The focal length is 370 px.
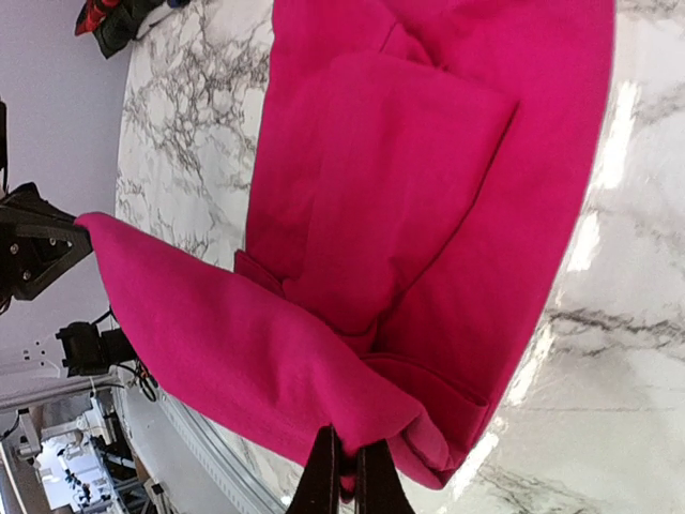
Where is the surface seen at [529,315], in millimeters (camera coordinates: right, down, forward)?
(90, 28, 153)

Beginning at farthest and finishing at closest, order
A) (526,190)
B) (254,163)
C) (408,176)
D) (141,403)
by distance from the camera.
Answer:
(141,403), (254,163), (408,176), (526,190)

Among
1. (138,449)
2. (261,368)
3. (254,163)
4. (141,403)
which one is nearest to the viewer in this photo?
(261,368)

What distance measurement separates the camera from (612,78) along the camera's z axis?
0.12 metres

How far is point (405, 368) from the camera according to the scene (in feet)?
0.64

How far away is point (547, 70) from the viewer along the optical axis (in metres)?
0.13

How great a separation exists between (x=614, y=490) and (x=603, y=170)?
0.526 feet

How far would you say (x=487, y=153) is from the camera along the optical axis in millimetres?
153

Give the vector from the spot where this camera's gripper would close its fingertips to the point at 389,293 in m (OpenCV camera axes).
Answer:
(0.028, -0.031, 0.101)

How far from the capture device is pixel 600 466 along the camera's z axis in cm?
13.1

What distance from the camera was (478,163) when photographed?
0.511 ft

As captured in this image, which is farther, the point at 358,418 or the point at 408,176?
the point at 408,176

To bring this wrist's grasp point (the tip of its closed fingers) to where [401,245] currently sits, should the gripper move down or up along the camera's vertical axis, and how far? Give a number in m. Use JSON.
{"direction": "up", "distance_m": 0.056}

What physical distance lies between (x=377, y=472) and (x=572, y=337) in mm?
126

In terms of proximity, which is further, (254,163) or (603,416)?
(254,163)

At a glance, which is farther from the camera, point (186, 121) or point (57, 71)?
point (57, 71)

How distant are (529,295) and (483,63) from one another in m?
0.11

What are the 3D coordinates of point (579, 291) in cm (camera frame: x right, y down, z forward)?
(11.0, 1.7, 14.0)

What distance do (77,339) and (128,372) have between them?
0.789 feet

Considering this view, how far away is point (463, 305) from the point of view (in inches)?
6.89

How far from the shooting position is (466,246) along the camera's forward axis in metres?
0.17

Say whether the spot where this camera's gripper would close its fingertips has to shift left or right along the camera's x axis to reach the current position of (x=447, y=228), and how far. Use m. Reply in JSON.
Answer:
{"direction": "right", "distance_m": 0.054}

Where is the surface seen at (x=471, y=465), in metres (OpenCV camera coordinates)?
(0.081, 0.124, 0.183)

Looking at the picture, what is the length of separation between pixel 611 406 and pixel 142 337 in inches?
8.81

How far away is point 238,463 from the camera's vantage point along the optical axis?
384 mm

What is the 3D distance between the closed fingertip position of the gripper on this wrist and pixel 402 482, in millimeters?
170

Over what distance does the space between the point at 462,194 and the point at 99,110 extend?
68.3 centimetres
